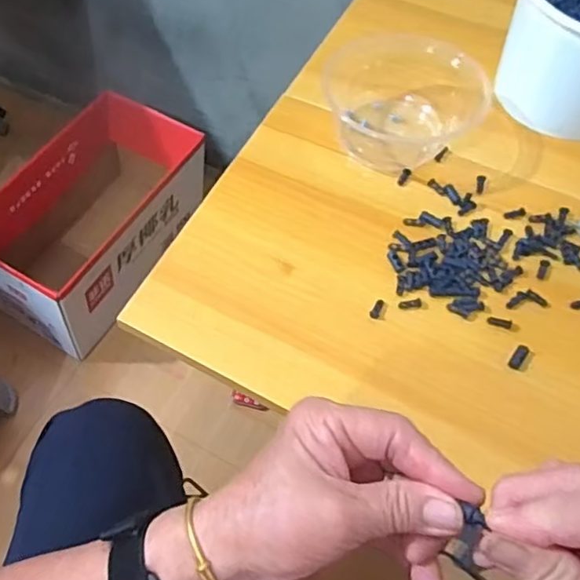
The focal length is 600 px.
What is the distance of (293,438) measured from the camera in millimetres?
267

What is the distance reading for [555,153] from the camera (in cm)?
57.7

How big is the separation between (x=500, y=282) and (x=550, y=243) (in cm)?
5.8

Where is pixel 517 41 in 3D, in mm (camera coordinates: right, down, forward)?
(184, -211, 563)

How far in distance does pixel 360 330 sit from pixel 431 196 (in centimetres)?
14.2

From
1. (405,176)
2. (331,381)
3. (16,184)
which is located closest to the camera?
(331,381)

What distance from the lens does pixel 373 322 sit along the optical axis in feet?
1.535

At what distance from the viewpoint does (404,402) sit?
43.6cm

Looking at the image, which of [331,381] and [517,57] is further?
[517,57]

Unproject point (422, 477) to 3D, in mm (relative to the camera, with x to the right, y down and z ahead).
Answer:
(51, 78, 263)

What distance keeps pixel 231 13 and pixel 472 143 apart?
0.478 meters

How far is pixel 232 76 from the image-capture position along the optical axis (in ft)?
3.104

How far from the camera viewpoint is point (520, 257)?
0.511 meters

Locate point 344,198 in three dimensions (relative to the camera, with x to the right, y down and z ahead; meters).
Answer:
(0.039, -0.077, 0.529)

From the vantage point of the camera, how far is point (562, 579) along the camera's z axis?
23.4 cm

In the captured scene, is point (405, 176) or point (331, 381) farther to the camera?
point (405, 176)

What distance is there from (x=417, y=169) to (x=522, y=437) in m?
0.236

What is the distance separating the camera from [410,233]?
51.0cm

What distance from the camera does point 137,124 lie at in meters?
0.966

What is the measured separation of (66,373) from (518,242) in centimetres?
66.6

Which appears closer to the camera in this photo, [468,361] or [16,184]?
[468,361]

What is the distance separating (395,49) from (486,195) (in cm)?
14.3

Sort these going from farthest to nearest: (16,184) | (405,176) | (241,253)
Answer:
(16,184), (405,176), (241,253)
